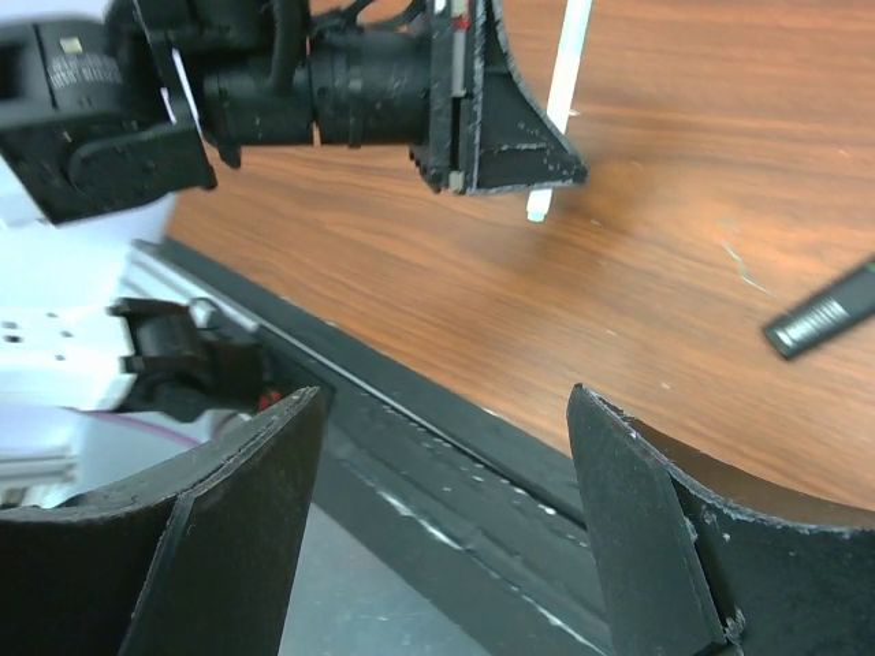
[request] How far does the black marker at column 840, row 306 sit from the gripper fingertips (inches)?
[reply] About 10.0 inches from the black marker at column 840, row 306.
